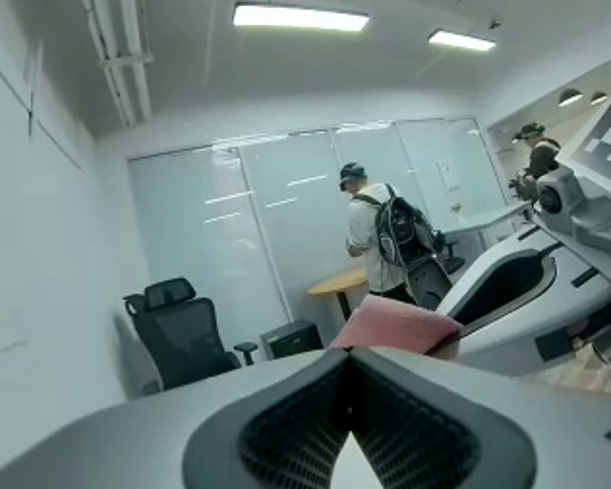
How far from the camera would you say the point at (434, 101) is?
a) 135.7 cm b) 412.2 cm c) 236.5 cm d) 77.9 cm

b

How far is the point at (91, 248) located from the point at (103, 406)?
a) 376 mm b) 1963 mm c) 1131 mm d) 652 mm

c

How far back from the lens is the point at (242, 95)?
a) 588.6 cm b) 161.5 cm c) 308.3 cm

c

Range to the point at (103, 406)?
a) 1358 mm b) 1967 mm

a

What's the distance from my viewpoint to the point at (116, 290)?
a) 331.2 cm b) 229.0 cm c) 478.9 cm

b

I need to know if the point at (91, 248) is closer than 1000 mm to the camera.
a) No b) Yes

a

